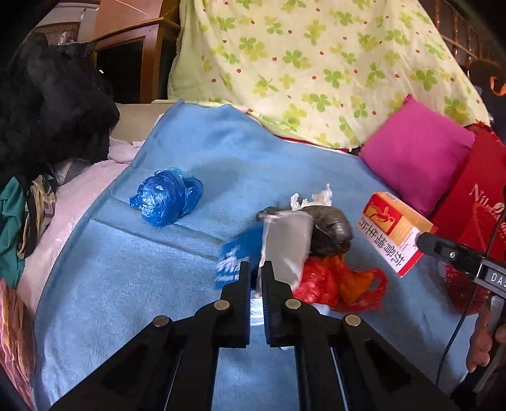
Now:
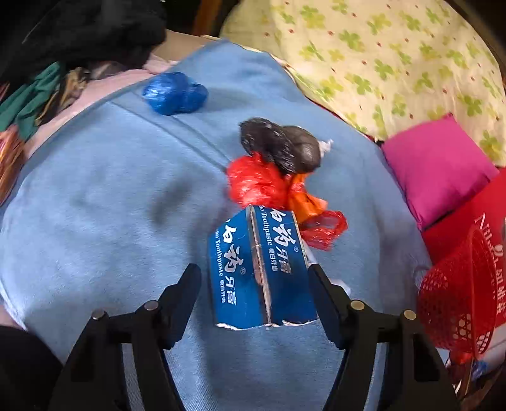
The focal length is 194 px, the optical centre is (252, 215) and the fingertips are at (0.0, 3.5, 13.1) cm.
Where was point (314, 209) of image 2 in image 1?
[364, 285]
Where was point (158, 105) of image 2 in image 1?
[159, 221]
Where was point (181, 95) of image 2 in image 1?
[179, 201]
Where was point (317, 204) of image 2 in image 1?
[365, 278]
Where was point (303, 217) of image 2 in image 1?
[356, 293]
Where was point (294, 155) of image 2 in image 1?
[330, 239]
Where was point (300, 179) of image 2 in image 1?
[340, 258]
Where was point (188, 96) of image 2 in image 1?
[187, 199]
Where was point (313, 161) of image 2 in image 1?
[346, 236]
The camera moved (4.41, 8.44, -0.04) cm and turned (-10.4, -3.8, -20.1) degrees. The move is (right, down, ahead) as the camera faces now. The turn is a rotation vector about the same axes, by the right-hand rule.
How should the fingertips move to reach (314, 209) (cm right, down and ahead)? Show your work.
In image 1: (364, 285)
Lens distortion: too large to triangulate
Depth by eye ≈ 17.5 cm
Right of the camera ≈ 5.8 cm
Down from the camera ≈ -0.5 cm
From the fingertips = (right, down, depth) − fingertips = (5.8, -0.5, 17.5) − (0.0, 3.5, 13.1) = (5.8, -4.0, 4.4) cm
If I closed now, would that point be between the fingertips? no
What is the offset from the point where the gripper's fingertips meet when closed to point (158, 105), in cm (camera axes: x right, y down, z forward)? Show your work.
In image 1: (159, 221)
Lens distortion: too large to triangulate
Depth by eye ≈ 21.5 cm
Right of the camera ≈ -13.0 cm
Down from the camera ≈ -15.3 cm
From the fingertips = (right, down, depth) − fingertips = (-13.0, -15.3, 21.5) − (0.0, 3.5, 13.1) = (-13.0, -18.8, 8.4) cm
If I closed now, would that point be between the fingertips? no
